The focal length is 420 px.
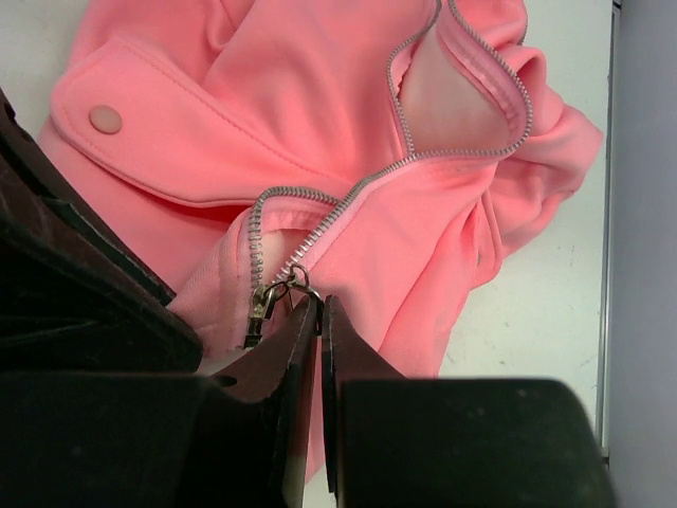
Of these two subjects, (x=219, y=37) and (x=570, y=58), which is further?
(x=570, y=58)

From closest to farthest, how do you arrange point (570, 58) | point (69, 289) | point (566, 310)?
1. point (69, 289)
2. point (566, 310)
3. point (570, 58)

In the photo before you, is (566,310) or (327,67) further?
(566,310)

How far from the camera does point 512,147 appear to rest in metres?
0.228

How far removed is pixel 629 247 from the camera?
0.519 metres

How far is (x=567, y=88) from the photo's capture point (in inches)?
19.05

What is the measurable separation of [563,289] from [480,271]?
0.203m

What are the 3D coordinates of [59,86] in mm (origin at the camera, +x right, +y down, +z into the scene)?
(-139, -86, 203)

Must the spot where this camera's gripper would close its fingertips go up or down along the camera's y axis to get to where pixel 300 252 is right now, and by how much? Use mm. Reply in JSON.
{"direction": "up", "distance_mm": 19}

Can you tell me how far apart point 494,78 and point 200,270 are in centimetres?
19.7

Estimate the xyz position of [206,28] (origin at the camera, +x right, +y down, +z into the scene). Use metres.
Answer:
(-0.088, -0.154, 0.273)

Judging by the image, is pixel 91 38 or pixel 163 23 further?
pixel 163 23

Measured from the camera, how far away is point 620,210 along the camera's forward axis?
536mm

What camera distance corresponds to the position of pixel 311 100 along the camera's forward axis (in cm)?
25.9

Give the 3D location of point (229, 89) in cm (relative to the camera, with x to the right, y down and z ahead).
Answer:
(-6.9, -10.8, 26.0)

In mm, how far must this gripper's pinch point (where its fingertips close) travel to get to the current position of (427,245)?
80

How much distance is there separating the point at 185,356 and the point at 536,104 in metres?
0.264

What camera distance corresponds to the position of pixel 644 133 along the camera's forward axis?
1.740 ft

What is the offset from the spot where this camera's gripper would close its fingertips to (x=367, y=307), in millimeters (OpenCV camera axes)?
(18, 2, 17)

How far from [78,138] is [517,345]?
399 mm

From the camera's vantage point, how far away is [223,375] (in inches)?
3.09

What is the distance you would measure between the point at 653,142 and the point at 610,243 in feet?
0.453

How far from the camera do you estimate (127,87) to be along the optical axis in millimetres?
223

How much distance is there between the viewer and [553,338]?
0.436 metres

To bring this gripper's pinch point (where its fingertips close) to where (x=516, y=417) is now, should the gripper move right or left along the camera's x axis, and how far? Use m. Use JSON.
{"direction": "right", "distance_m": 0.020}

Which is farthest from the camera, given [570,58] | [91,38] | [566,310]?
[570,58]
